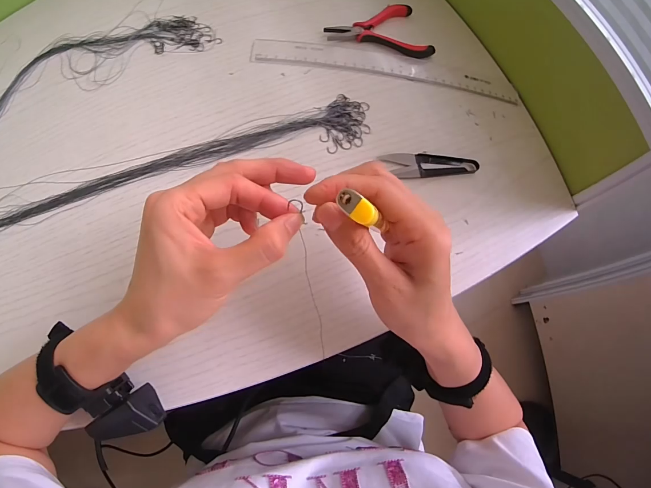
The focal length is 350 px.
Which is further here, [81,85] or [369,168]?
[81,85]

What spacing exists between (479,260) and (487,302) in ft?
3.025

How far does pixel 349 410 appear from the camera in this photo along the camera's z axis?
15.89 inches

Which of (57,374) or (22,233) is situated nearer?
(57,374)

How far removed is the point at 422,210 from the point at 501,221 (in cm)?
16.6

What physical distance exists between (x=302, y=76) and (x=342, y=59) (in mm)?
48

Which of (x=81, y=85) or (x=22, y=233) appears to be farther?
(x=81, y=85)

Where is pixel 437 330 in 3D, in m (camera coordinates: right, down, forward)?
(0.071, 0.054, 0.209)

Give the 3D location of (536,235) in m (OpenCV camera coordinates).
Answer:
(0.220, -0.004, 0.316)

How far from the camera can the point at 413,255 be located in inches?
7.44

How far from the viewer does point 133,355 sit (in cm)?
16.9

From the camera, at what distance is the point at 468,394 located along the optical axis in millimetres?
253

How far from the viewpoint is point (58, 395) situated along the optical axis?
0.533ft

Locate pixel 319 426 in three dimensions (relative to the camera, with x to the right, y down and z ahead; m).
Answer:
(0.001, 0.208, 0.363)

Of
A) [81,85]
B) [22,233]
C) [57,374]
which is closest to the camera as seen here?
[57,374]

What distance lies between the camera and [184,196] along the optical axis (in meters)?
0.169

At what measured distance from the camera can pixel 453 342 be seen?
21.6cm

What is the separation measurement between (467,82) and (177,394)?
416 mm

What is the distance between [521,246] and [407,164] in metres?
0.142

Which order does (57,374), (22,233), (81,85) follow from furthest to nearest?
(81,85) → (22,233) → (57,374)

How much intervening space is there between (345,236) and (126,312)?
0.413ft

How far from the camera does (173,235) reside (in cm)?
16.4

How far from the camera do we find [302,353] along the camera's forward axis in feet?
0.868
